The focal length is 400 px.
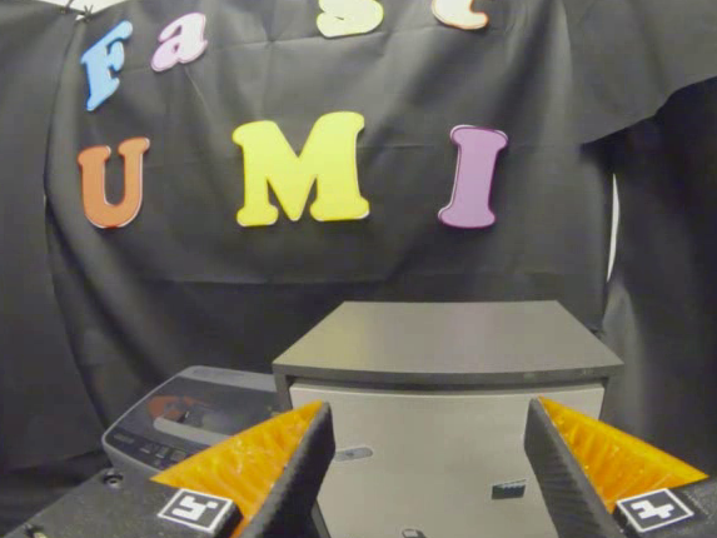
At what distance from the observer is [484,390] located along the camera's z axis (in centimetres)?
39.6

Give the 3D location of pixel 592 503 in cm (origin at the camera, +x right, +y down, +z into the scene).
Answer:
(5.3, 6.9, 7.0)

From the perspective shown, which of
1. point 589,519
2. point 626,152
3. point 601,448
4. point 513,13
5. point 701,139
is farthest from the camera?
point 513,13

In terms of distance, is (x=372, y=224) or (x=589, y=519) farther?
(x=372, y=224)

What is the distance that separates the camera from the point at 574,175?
0.874m

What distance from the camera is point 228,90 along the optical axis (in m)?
1.024

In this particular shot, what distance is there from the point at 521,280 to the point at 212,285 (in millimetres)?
847

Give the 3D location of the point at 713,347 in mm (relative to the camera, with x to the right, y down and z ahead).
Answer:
(604, 174, 485)

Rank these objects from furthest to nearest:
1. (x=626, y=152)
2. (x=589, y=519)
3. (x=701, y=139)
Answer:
(x=626, y=152) → (x=701, y=139) → (x=589, y=519)

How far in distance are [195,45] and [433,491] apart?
142.2cm

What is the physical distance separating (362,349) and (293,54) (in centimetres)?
96.8

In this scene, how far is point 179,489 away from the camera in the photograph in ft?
0.262

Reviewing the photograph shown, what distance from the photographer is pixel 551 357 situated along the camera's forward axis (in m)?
0.406

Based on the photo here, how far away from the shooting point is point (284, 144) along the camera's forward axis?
101.6 cm

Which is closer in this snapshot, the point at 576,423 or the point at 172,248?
the point at 576,423

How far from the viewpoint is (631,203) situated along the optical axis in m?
0.759

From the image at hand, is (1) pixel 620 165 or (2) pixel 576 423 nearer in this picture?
(2) pixel 576 423

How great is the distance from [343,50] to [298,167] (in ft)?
1.321

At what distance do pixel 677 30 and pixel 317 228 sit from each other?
3.144ft

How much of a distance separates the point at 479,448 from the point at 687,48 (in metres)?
0.753

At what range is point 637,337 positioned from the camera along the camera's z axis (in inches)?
29.60

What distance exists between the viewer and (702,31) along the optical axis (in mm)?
327

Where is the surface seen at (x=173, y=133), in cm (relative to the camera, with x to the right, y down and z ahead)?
(-58.7, -45.3, 107.2)
